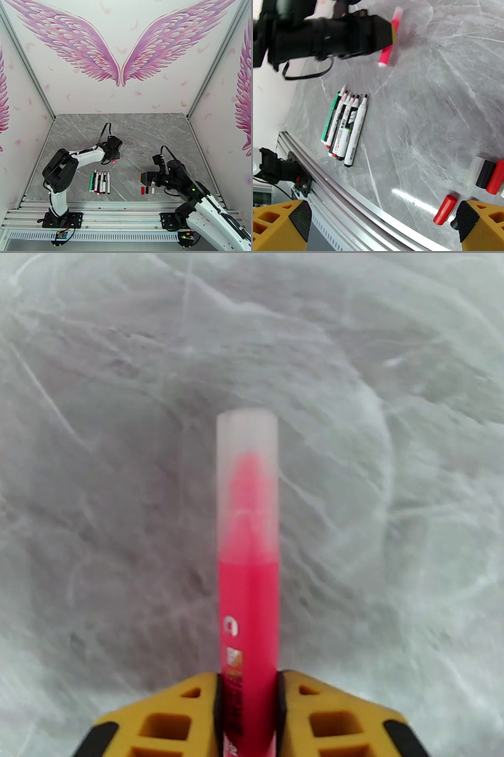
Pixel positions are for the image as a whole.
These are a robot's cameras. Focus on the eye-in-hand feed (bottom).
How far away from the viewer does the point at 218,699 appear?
0.07 metres

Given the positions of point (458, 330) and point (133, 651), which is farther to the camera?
point (458, 330)

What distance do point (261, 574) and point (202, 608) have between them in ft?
0.14

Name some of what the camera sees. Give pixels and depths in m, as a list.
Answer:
- pink pen (247, 618): 0.079 m

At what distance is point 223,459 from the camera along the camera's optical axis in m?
0.08

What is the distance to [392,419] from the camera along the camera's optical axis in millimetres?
125

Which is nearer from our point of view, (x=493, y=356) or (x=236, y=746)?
(x=236, y=746)

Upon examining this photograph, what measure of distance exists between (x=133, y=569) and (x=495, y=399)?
0.18 metres

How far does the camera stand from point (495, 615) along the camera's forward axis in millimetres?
129

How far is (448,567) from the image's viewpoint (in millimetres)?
126

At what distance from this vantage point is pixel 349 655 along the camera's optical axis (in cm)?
11.8

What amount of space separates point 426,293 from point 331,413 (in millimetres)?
98

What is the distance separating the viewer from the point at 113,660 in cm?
10.6

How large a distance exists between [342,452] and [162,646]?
0.09 metres

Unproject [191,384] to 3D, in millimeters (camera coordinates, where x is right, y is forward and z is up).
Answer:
(-21, 115, 42)

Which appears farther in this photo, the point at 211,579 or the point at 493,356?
the point at 493,356

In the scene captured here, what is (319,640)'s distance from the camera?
4.59 inches

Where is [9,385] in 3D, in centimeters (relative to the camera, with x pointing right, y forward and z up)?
(-9.6, 10.5, 4.8)
